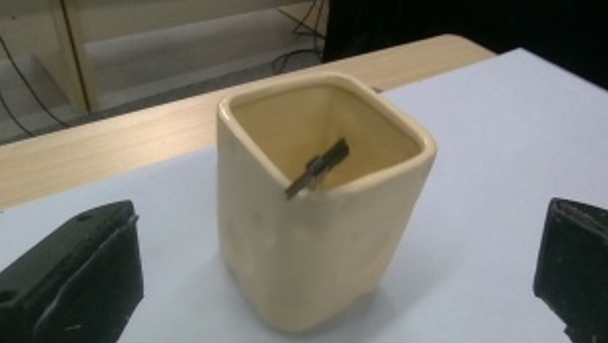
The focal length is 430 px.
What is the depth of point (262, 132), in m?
0.227
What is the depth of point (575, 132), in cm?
42.3
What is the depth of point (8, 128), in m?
1.300
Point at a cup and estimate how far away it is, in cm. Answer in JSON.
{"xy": [319, 198], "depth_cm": 15.9}
